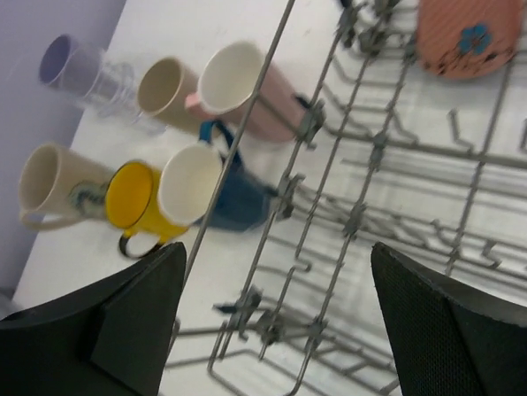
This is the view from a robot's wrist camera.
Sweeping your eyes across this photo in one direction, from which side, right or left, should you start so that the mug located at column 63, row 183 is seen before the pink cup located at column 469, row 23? left
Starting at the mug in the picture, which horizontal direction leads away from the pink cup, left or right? left
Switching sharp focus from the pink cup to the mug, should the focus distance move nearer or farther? farther
